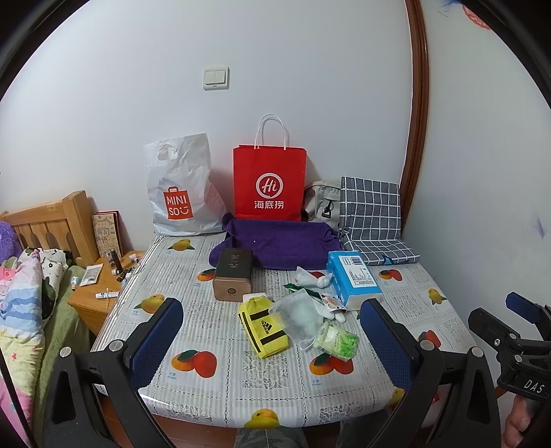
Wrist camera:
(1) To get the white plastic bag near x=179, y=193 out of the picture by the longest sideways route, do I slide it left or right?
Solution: right
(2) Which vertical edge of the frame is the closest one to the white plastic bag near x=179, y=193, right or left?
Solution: left
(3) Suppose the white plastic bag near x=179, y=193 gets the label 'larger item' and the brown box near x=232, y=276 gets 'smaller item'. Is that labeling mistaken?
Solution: no
